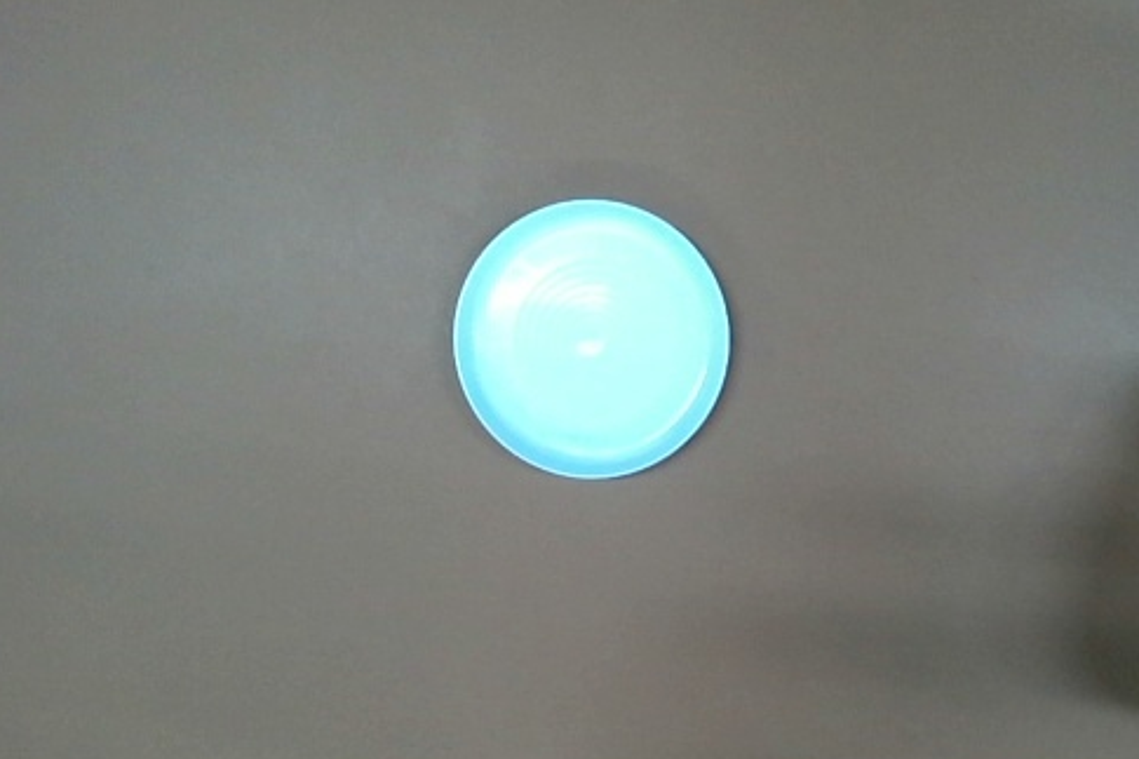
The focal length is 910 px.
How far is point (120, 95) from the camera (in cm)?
60.4
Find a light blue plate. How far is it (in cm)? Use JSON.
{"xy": [592, 337], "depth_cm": 61.9}
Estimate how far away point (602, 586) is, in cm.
65.4
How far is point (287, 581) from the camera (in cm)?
65.2
